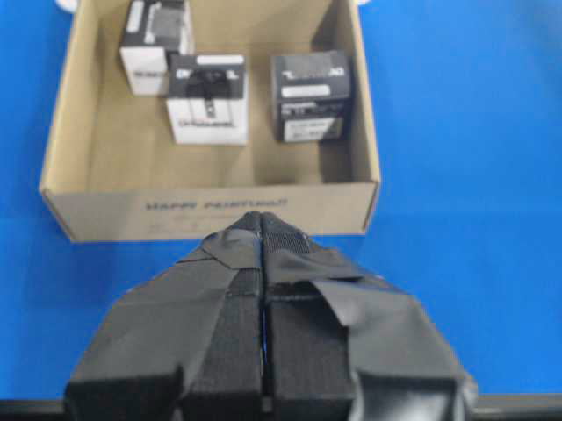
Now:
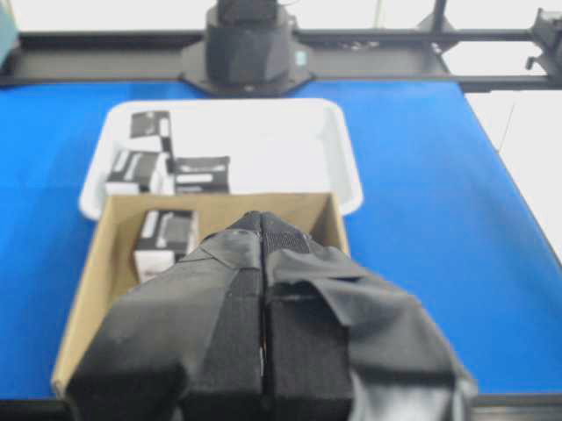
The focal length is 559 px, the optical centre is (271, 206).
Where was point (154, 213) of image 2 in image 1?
[140, 3]
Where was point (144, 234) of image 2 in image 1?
[129, 28]
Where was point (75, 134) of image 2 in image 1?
out of view
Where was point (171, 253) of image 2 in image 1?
[162, 49]
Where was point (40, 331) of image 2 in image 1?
[26, 138]
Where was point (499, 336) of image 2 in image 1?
[521, 142]
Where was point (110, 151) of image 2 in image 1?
out of view
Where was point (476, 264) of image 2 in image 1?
[503, 63]
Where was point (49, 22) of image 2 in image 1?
out of view
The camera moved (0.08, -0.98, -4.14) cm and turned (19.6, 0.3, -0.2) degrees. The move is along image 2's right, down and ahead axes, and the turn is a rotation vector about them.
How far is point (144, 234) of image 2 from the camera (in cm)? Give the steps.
In image 1: (129, 28)
Lens distortion: small
Corrected for the turn = (129, 28) rotated by (-19.6, -0.3, 0.2) degrees = (133, 224)
Disparity in x = 133 - 144 = -11 px
Pixels from centre = 133 - 271 = -138 px
Depth = (focal length * move right - pixels from centre * move ahead) / disparity = (559 * 0.08 - (-138) * (-4.14)) / (-11) = (44.72 - 571.32) / (-11) = -526.6 / (-11) = 47.9 cm
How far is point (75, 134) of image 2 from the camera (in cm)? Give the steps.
In image 1: out of view, so can't triangulate
Depth by eye ≈ 67.6 cm
